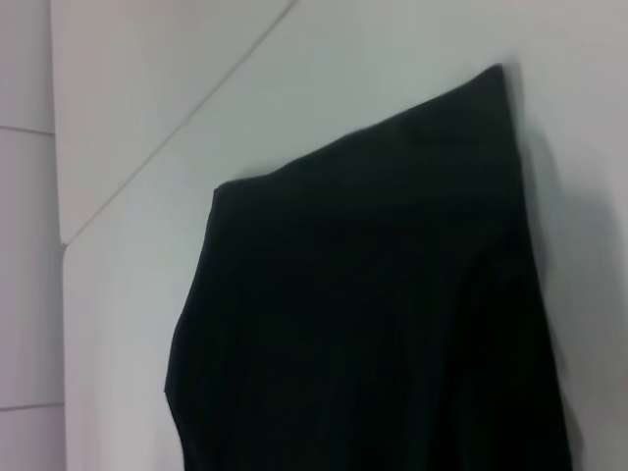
### What's the front-to-back distance from the spot at pixel x=320, y=49 to the spot at pixel x=39, y=154, relative to the camera, in mm? Just the number.
507

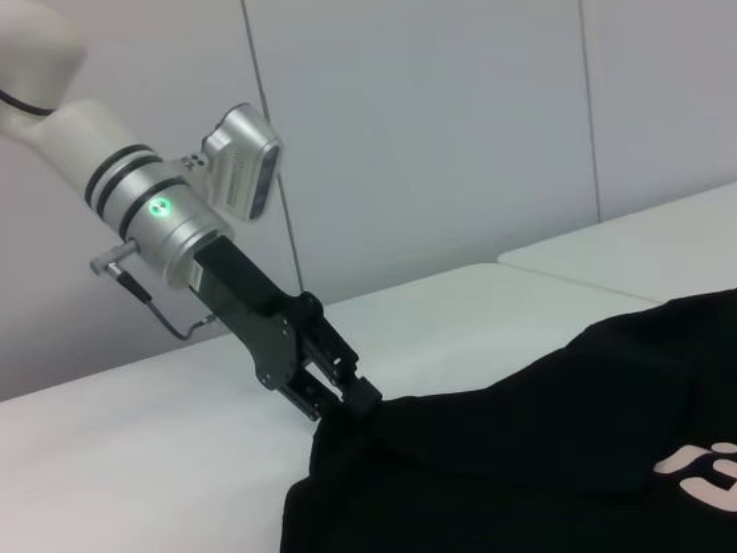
### What's the front-to-back distance from the shirt located at x=537, y=492 to the pale panelled wall located at x=470, y=92, relative to the camera, in mm? Just the number.
506

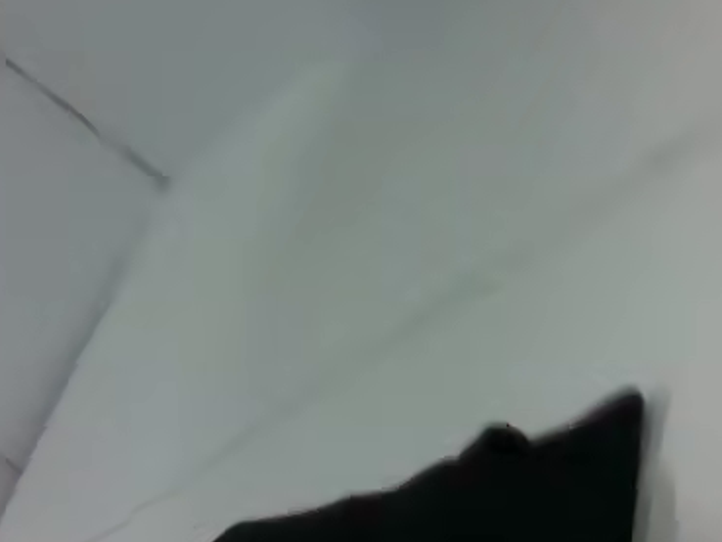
### What's the front-to-back distance from the spot at pixel x=580, y=274 to the spot at pixel x=130, y=208, relative to the camera, in mm? Just the number.
785

